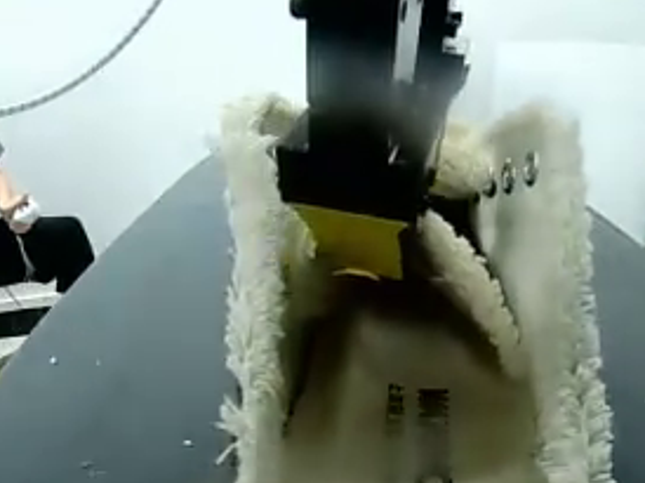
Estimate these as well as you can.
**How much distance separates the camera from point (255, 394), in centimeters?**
9.2

